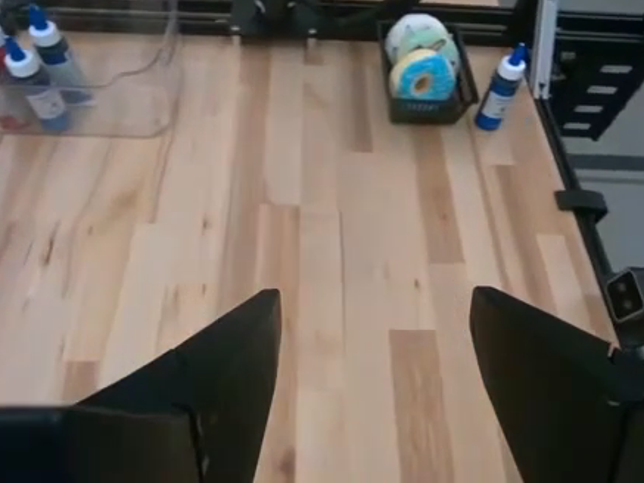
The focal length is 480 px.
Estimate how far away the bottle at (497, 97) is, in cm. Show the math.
Real size ≈ 11.4 cm
Edges: (482, 128), (524, 45)
Size in pixels = sqrt((524 - 482)^2 + (128 - 45)^2) = 93 px
Distance from the camera = focal length * real size / size in pixels = 480 * 11.4 / 93 = 58.8 cm
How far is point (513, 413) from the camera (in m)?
0.086
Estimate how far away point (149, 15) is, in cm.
68.2
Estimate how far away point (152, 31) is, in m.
0.688
